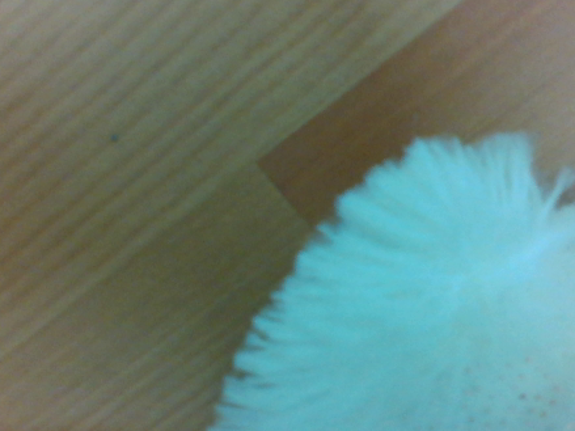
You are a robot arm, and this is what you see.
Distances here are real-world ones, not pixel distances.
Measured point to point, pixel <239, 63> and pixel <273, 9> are 0.8 cm apart.
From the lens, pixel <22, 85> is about 10.1 cm away.
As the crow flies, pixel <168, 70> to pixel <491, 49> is 4.4 cm.
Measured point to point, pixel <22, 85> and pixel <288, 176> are 3.7 cm apart.
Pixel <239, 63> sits 10.4 cm from the camera.
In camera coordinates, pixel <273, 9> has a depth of 10.2 cm.
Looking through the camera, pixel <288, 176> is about 10.9 cm away.
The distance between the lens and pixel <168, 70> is 10.3 cm.
